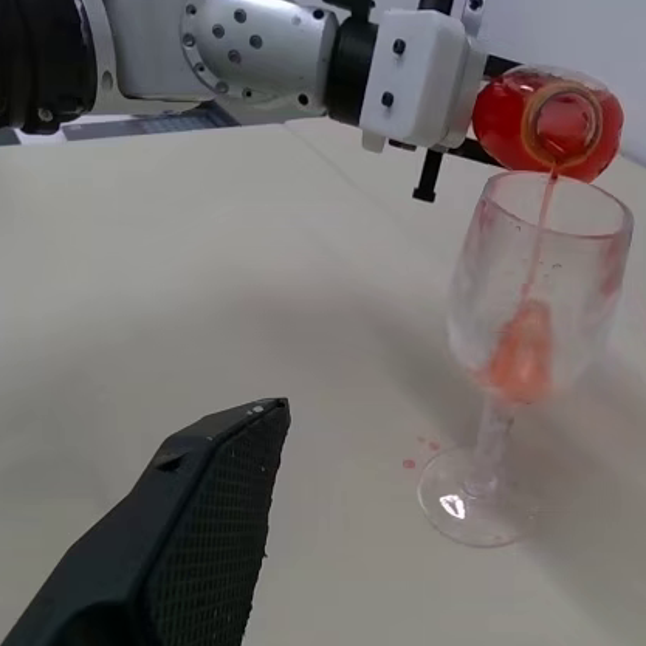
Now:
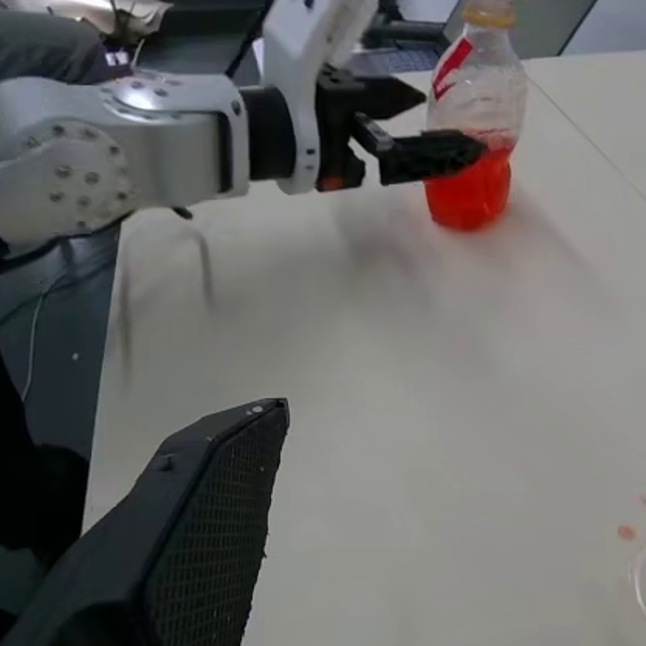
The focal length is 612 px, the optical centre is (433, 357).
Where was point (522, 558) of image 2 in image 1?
[327, 499]
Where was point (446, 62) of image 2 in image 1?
moved
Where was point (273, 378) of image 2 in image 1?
[77, 397]
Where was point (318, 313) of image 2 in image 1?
[117, 338]
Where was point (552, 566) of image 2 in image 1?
[352, 500]
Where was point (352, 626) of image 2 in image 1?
hidden
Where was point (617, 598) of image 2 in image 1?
[407, 514]
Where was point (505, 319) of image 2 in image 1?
[294, 324]
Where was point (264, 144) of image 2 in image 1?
moved
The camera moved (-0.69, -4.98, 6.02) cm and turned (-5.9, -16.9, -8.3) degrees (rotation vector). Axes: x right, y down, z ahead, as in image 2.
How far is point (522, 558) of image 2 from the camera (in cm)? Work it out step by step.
Same point in image 1: (327, 499)
Lens distortion: small
Corrected for the turn = (327, 499) rotated by (5.9, 16.9, 8.3) degrees = (494, 429)
Disparity in y = 429 − 558 = -129 px
Pixels from centre = 429 − 357 = 72 px
Depth = (focal length × move down − pixels from centre × move ahead) / disparity = (612 × (-4.98) − 72 × 6.02) / (-129) = (-3047.76 − 433.44) / (-129) = -3481.2 / (-129) = 27.0 cm
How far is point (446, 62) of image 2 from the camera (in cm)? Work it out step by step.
Same point in image 1: it moved, so can't triangulate
Depth ≈ 38.2 cm
